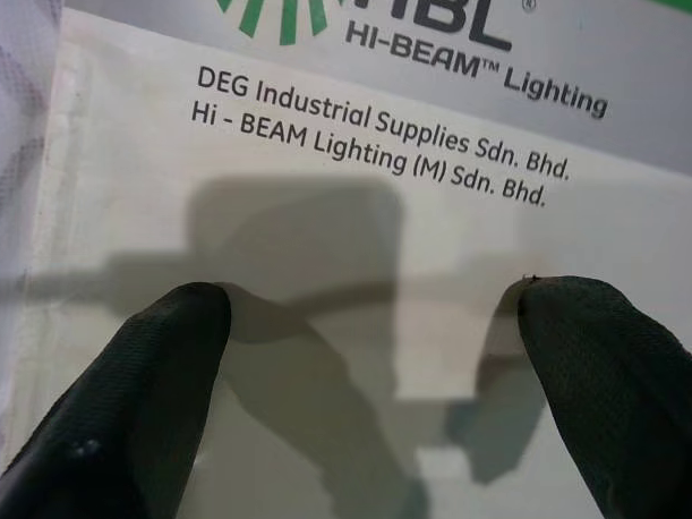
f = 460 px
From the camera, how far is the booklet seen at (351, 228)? 10.0 cm
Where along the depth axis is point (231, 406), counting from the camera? 10.7 cm
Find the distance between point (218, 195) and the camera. 9.7 cm
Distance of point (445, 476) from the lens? 11.6 cm
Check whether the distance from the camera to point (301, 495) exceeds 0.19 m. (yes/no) No
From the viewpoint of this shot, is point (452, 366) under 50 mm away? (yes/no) No
